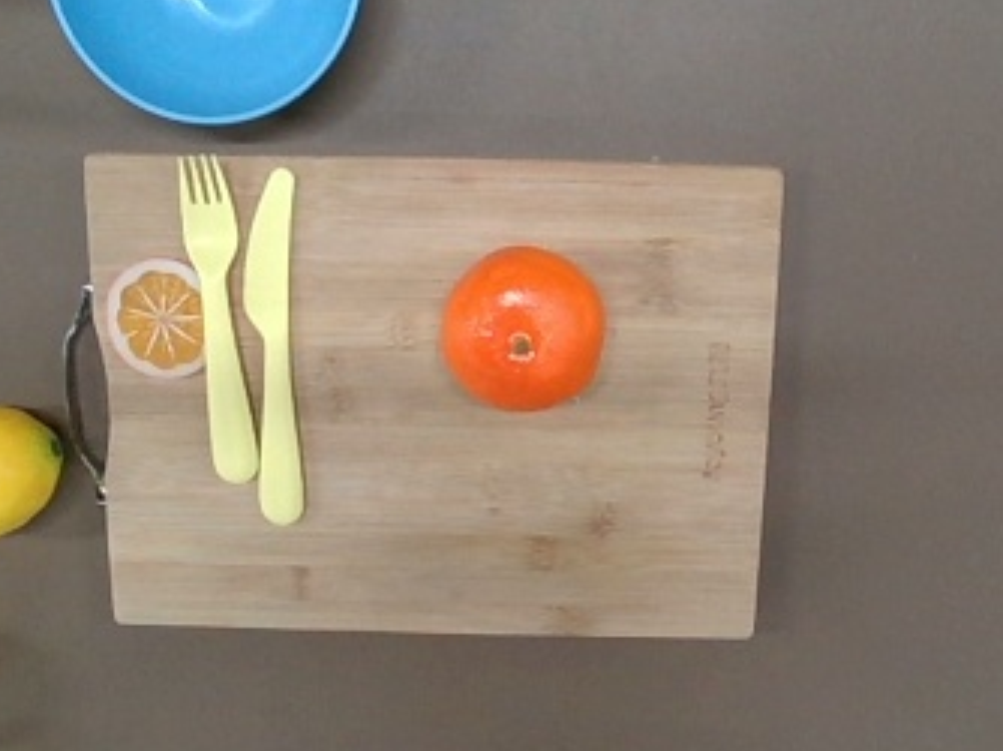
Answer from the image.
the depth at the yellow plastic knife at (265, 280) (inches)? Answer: 21.8 inches.
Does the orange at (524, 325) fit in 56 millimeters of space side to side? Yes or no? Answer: No.
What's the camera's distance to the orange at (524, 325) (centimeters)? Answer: 50.5 centimeters.
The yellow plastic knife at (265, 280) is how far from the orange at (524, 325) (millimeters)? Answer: 135 millimeters.
